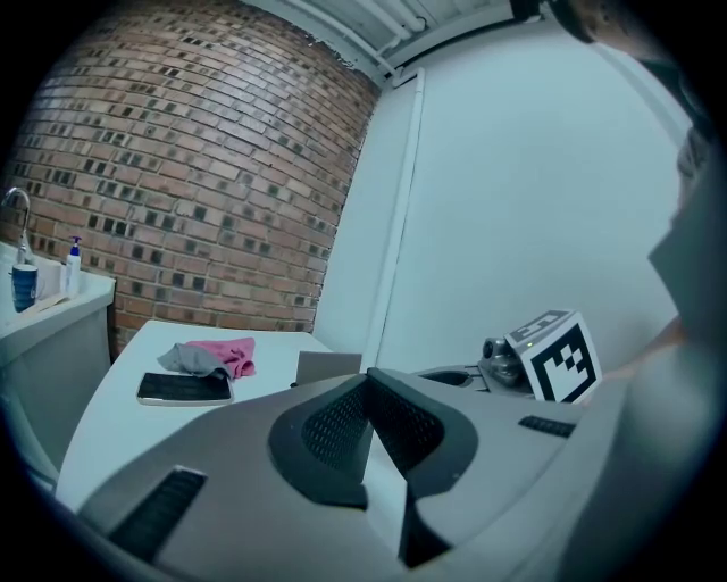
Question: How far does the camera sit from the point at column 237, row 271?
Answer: 55.4 cm

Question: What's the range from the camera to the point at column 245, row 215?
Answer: 53.8 cm

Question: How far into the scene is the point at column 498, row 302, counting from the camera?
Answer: 31.8 cm

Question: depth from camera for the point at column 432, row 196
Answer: 47.7 cm

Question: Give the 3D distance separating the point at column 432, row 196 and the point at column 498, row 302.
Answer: 36.9 cm

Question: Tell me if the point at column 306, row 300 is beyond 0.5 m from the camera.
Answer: yes

